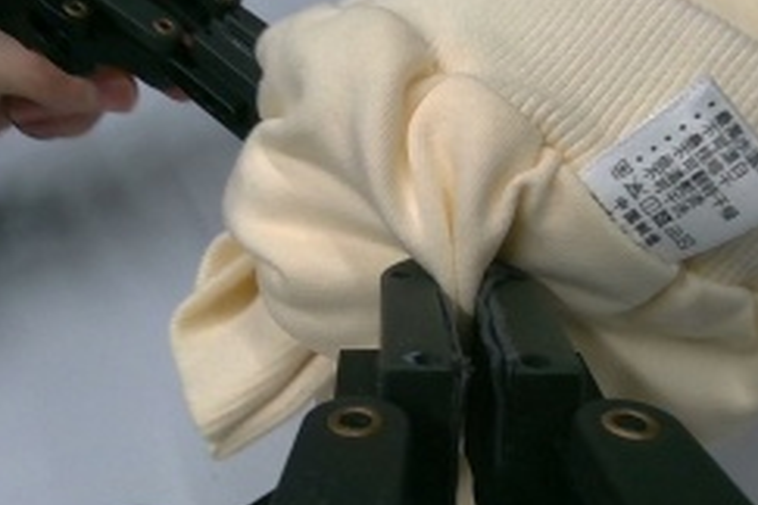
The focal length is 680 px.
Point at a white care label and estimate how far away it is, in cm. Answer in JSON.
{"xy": [694, 173], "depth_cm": 7.9}
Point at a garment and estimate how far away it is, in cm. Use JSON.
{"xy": [594, 88], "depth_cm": 8.3}
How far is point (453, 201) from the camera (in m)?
0.09
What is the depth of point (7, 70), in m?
0.21
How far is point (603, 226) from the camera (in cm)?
8.3
